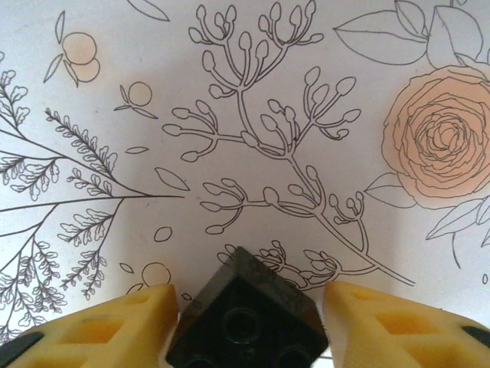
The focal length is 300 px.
Operator: Please report the distance between the fingertips and the black brick at (245, 330).
a) 1.7cm
b) 3.1cm
c) 5.9cm
d) 11.0cm
Robot: a
